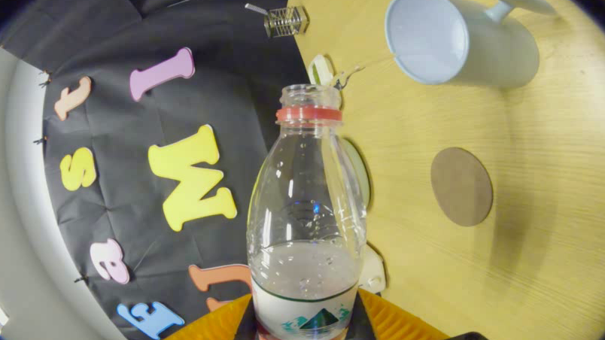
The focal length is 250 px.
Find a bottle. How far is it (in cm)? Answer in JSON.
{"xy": [308, 212], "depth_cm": 9.6}
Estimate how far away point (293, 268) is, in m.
0.098
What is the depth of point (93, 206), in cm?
71.4
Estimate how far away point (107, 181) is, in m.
0.708
